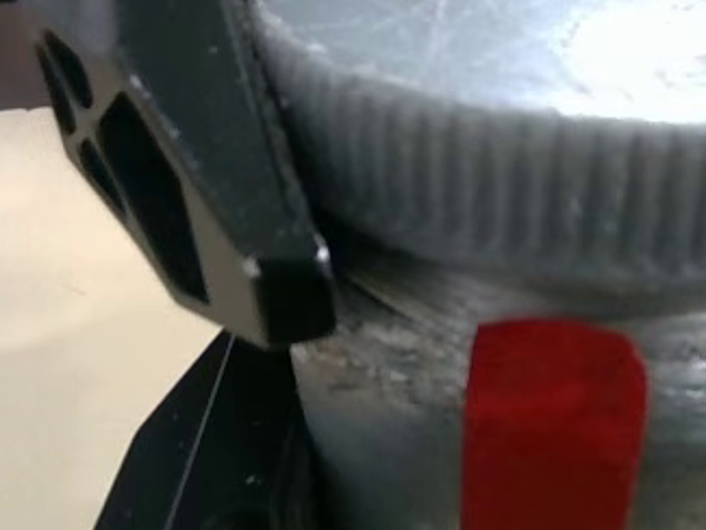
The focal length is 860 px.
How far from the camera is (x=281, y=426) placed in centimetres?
6.5

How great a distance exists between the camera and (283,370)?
6.9cm

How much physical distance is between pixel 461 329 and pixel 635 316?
0.011 meters

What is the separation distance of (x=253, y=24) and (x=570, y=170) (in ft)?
0.081

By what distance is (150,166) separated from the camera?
0.200 ft

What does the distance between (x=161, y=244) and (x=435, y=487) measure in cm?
2.5

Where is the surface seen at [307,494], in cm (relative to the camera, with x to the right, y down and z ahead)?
(-0.3, 1.7, 6.7)

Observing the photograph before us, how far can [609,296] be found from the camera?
0.054m

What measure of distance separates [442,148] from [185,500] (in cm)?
3.0

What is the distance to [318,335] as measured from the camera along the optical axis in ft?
0.173

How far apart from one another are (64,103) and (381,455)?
1.49 inches

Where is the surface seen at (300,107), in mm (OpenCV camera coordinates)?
(-3, -11, 58)

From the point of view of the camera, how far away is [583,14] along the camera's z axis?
0.188 ft

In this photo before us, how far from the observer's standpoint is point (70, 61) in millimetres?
69

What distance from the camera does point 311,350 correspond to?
63 millimetres

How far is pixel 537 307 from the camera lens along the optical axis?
0.180 ft

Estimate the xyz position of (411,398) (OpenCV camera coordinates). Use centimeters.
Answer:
(0.4, 0.9, 5.8)
